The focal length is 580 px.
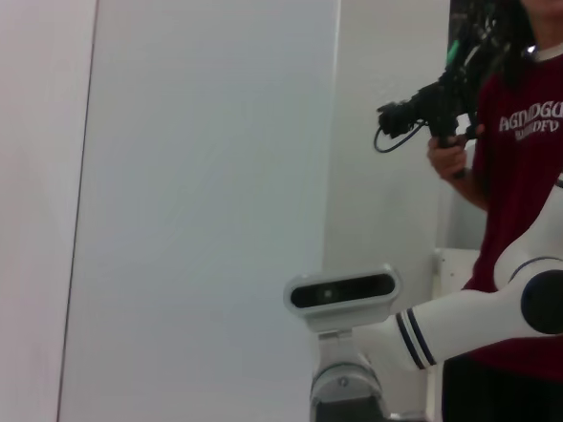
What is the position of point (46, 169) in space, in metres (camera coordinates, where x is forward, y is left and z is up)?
(0.817, 0.329, 0.058)

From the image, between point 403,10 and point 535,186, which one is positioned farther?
point 403,10

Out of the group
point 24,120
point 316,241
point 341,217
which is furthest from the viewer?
point 341,217

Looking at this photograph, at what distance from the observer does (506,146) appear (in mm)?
1077

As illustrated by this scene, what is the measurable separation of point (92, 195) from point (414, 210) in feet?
3.74

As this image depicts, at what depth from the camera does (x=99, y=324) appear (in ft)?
2.96

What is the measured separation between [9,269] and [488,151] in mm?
854

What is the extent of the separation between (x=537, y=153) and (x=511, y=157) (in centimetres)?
5.6

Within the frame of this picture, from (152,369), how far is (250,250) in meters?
0.24

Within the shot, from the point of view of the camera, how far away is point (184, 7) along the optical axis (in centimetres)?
95.6

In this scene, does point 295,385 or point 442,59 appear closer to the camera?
point 295,385

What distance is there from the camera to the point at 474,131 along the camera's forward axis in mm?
1151

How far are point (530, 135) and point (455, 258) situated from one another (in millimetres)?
829

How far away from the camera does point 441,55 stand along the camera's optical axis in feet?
6.41

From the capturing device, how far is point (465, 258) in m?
1.75

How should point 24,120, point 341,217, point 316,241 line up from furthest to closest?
point 341,217
point 316,241
point 24,120

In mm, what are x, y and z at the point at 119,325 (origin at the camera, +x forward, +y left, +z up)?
(904, 251, -178)

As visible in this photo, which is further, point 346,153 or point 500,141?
point 346,153

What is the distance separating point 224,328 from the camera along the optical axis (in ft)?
2.97

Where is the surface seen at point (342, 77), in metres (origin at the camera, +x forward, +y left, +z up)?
(1.946, -0.203, 0.444)

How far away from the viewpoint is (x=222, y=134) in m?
0.94

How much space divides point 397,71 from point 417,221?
517mm

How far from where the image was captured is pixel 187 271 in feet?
3.00
